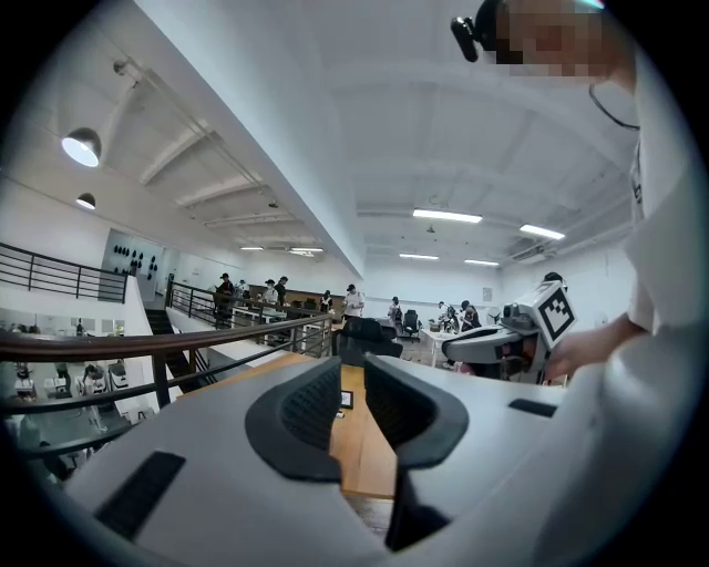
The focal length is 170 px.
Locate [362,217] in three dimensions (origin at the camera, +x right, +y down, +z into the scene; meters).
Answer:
(0.288, -1.599, 4.283)

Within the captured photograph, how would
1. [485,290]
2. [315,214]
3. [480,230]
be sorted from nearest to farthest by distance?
1. [315,214]
2. [480,230]
3. [485,290]

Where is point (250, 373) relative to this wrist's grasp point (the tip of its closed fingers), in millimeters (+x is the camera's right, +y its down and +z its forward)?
(-600, 513, 698)

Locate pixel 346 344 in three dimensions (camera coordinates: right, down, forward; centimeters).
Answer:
(-5.0, 58.2, 136.9)

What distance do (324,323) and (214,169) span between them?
13.598ft

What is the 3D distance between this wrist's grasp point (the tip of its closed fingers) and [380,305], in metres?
5.677

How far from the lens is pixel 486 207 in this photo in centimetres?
309.4

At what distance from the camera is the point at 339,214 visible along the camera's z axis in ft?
8.880

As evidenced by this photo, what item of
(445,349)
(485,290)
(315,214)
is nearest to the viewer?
(445,349)

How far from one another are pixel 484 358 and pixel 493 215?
16.027 feet

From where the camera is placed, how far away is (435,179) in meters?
2.747

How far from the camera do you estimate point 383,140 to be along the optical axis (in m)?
2.134

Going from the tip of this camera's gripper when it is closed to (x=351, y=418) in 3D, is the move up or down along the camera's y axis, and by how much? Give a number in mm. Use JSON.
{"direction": "down", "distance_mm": 558}

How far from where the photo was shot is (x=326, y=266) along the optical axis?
5973 mm

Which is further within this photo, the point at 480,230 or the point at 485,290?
the point at 485,290

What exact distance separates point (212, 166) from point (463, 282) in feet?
26.199

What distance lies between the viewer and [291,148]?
115.7 cm

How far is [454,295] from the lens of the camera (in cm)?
528.9

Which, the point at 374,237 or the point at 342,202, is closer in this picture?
the point at 342,202

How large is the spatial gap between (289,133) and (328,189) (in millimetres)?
1052

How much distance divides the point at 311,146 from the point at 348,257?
7.517 ft

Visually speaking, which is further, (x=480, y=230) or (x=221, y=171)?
(x=480, y=230)

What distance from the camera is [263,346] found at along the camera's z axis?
3.110 meters

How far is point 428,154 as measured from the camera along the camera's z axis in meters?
2.236

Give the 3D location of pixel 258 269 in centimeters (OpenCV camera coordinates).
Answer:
(-387.6, -32.3, 639.2)

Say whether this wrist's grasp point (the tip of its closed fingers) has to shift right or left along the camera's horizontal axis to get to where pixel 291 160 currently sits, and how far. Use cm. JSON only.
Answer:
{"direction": "left", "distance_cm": 51.9}

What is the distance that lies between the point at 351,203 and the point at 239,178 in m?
2.682
